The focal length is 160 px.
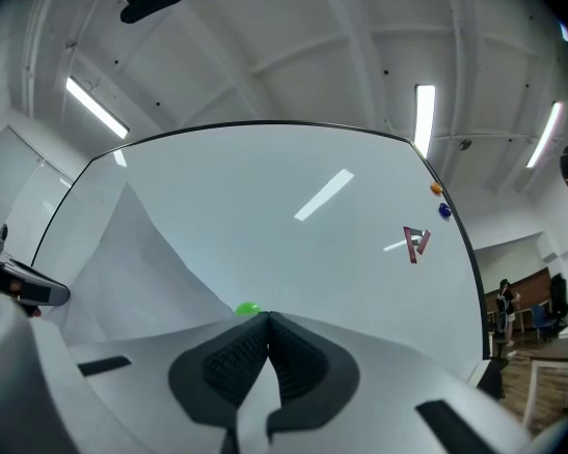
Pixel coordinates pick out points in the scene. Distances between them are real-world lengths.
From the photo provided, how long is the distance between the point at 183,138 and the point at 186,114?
112.22 inches

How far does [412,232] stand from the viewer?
0.209 metres

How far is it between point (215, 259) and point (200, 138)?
345 mm

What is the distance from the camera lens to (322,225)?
210mm

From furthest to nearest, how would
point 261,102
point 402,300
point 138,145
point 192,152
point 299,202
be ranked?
1. point 261,102
2. point 138,145
3. point 192,152
4. point 299,202
5. point 402,300

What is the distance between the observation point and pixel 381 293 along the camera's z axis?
16.3cm

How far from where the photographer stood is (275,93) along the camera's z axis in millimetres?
2033

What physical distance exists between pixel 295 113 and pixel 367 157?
2657 mm

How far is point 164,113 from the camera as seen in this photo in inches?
78.91

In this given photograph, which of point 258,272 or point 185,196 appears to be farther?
point 185,196

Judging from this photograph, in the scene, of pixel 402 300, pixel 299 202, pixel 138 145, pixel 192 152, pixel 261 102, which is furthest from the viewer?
pixel 261 102

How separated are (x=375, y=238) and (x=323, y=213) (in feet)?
0.264

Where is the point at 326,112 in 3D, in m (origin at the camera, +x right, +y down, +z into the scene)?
(0.724, -1.866, 2.236)

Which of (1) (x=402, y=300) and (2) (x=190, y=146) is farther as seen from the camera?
(2) (x=190, y=146)

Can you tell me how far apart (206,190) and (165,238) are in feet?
0.339

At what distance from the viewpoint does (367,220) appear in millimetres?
217

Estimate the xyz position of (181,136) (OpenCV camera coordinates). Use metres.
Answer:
(-0.290, -0.269, 0.363)

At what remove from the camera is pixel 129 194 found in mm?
243

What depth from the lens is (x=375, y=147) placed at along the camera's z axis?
331mm

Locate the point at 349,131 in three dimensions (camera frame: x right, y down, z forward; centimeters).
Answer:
(17.6, -25.2, 36.9)

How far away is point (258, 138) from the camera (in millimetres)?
331

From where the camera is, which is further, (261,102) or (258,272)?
(261,102)

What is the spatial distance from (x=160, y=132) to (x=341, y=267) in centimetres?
355.5
